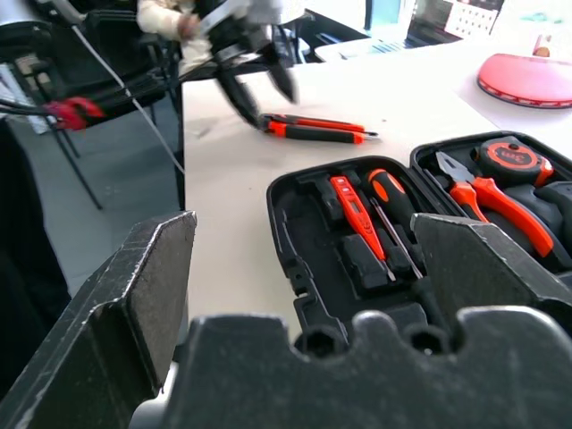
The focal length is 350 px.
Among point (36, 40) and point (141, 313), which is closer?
point (141, 313)

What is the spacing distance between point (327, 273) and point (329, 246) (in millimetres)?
30

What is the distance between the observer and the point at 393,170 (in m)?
0.348

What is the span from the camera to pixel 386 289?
261 millimetres

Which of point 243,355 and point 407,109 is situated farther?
point 407,109

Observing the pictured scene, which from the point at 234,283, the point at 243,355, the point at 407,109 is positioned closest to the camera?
the point at 243,355

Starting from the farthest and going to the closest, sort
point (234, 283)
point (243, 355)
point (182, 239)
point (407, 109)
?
point (407, 109) → point (234, 283) → point (182, 239) → point (243, 355)

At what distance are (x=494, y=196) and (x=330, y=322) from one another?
0.619ft

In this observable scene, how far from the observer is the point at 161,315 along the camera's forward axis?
0.233ft

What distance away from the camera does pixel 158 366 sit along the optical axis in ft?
0.225

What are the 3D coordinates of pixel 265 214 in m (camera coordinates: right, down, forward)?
(-0.015, 0.002, 0.346)

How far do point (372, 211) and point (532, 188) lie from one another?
0.148m

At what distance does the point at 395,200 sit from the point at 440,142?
0.335ft

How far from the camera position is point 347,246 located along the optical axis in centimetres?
28.4

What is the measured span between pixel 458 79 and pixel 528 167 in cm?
26.9

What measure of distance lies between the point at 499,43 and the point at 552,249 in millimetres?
551

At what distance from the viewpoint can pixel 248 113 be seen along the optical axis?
42.6cm

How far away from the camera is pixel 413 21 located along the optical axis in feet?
3.375

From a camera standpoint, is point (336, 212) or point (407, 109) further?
point (407, 109)

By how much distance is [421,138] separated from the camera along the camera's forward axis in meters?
0.415

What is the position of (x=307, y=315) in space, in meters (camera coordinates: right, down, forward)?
(0.018, 0.071, 0.247)

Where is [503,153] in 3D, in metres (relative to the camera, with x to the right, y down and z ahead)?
(0.219, -0.059, 0.344)

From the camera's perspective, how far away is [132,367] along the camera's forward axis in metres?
0.066
